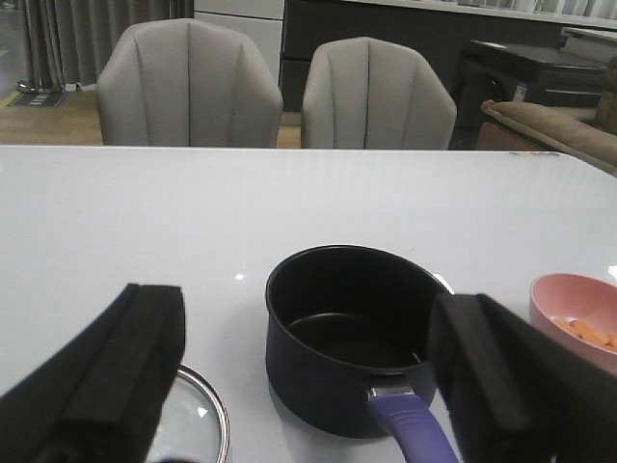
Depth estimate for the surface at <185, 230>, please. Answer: Depth: 64.2 centimeters.
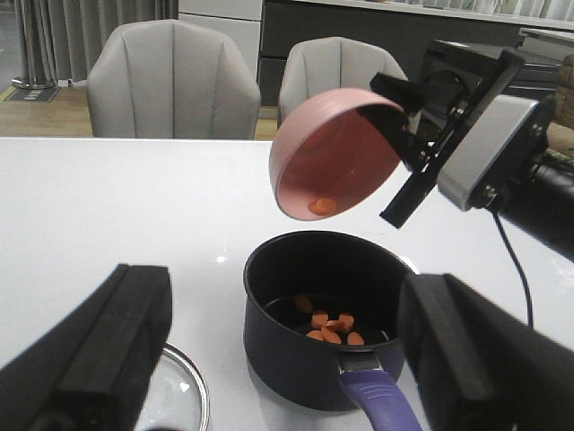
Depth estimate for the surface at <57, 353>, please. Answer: Depth: 7.6 centimeters.
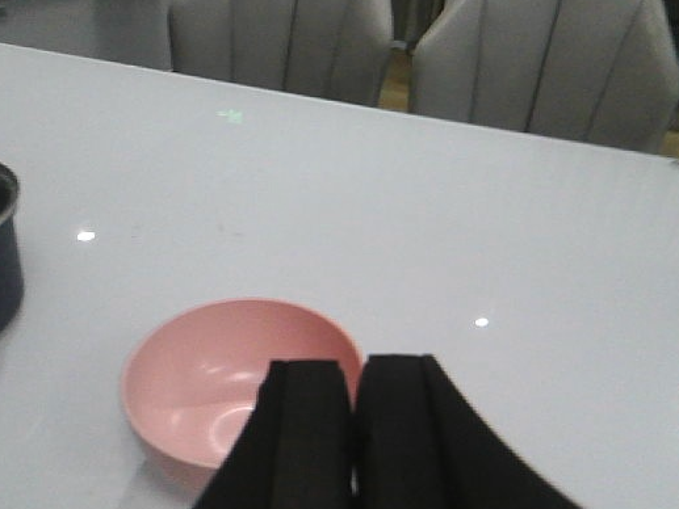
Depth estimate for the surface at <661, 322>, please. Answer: Depth: 53.6 centimeters.
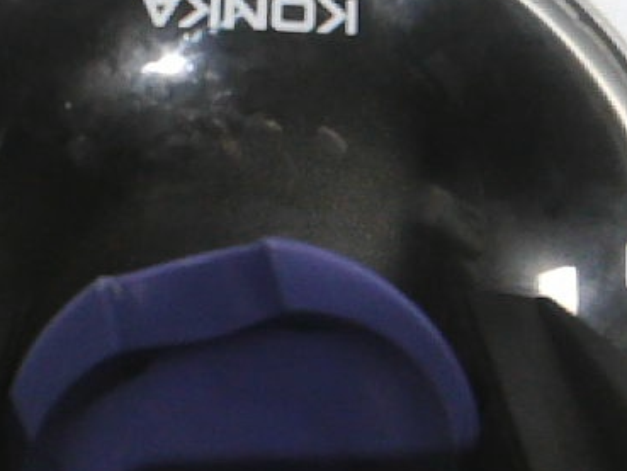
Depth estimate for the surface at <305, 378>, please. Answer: Depth: 9.6 centimeters.
